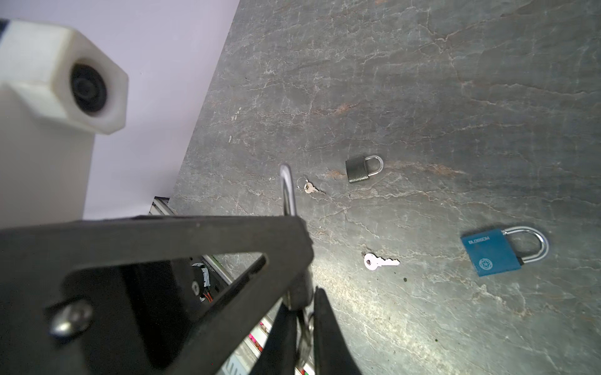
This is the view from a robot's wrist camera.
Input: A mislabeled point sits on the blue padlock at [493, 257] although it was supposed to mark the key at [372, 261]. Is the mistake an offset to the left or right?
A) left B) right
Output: B
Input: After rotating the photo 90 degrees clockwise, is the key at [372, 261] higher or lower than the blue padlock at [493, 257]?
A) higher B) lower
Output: A
